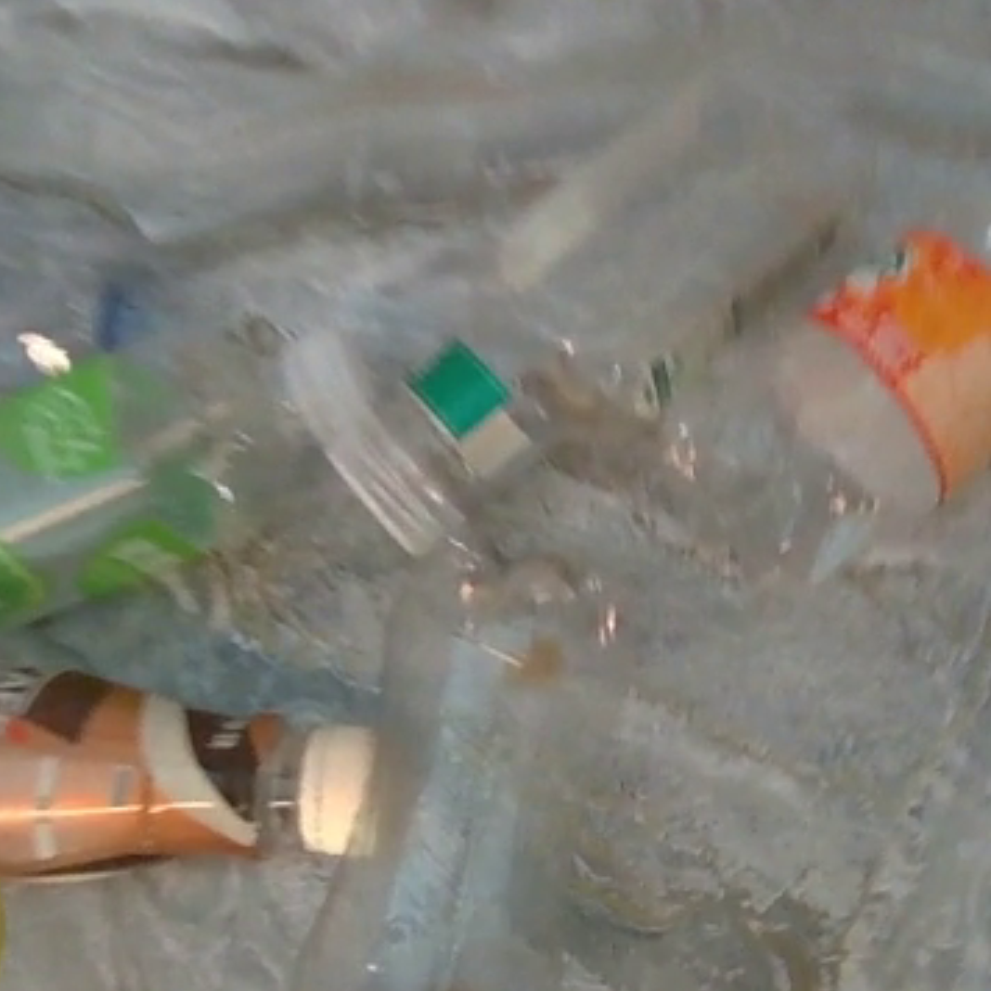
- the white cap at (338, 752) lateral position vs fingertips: Left: 3.9 cm.
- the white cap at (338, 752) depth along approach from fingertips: 14.9 cm.
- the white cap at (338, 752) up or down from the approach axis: Down.
